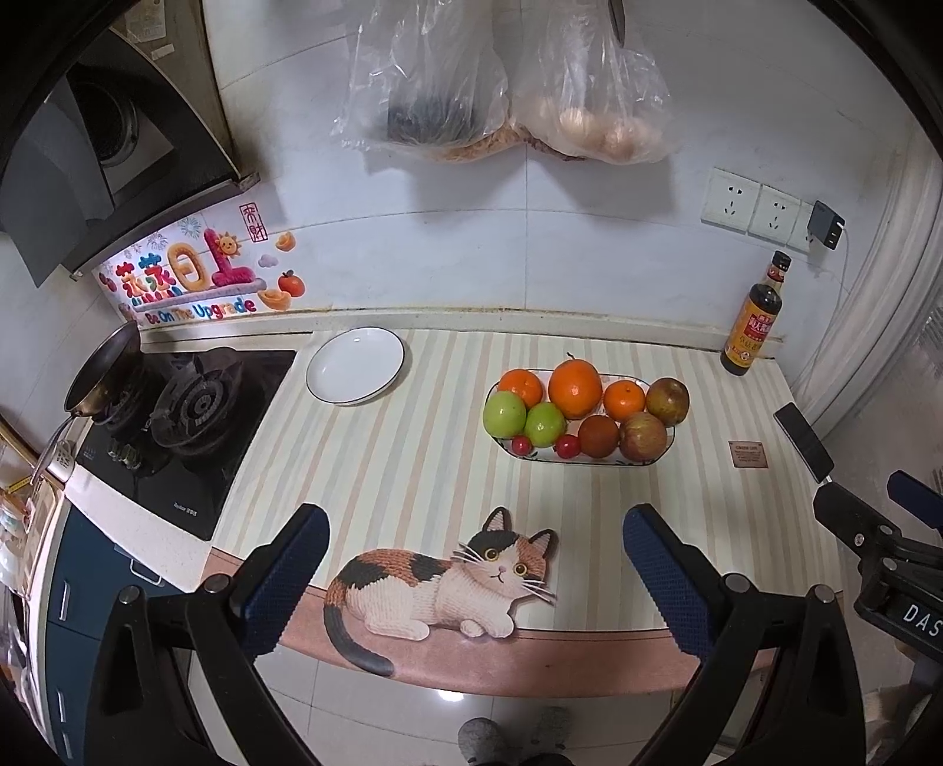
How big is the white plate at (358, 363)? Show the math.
Actual size ≈ 17.8 cm
Opposite edges: (309, 389), (402, 343)
Size in pixels = sqrt((402 - 309)^2 + (389 - 343)^2) = 104 px
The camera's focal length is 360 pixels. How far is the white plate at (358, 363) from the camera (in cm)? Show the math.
Depth = focal length * actual size / size in pixels = 360 * 17.8 / 104 = 61.6 cm
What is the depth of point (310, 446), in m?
0.52
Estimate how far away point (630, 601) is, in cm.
34.8
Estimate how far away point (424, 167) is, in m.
0.42
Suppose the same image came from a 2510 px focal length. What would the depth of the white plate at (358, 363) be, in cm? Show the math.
Depth = focal length * actual size / size in pixels = 2510 * 17.8 / 104 = 429.6 cm
